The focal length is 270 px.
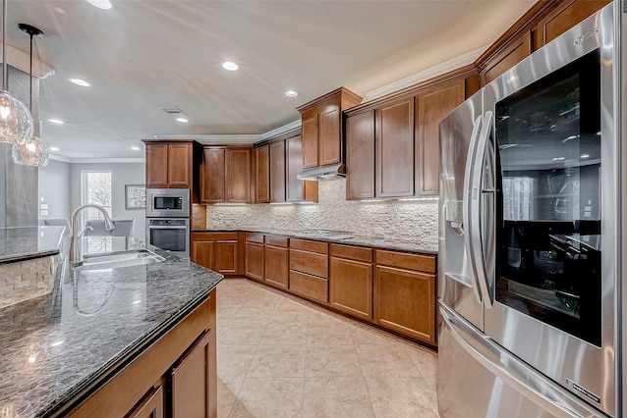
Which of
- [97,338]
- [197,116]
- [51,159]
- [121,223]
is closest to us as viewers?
[97,338]

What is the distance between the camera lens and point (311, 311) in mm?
3376

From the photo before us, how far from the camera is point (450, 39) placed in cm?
241

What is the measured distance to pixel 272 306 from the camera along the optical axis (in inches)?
139

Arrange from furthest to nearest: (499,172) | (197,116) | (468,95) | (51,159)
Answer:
(51,159)
(197,116)
(468,95)
(499,172)

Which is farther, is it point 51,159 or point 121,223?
point 51,159

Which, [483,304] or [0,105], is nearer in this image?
[483,304]

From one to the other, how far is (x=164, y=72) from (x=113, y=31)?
691mm

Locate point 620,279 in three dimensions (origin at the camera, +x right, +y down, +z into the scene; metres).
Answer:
(0.75, 0.17, 0.66)

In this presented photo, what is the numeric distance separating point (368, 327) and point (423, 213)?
139 centimetres

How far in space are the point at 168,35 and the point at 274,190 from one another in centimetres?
276

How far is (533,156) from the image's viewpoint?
3.16 feet

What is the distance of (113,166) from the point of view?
8147 millimetres

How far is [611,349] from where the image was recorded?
677 mm

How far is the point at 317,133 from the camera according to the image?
367 cm

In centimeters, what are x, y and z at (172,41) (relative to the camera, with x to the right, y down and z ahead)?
(-124, -148, 240)

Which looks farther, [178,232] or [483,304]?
[178,232]

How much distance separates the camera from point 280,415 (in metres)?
1.70

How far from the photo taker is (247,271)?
188 inches

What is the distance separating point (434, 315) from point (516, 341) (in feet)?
4.90

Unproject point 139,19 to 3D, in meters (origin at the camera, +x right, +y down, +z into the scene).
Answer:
(-1.35, -1.48, 2.11)

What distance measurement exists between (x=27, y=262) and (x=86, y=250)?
1.49 m

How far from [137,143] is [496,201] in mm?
7308
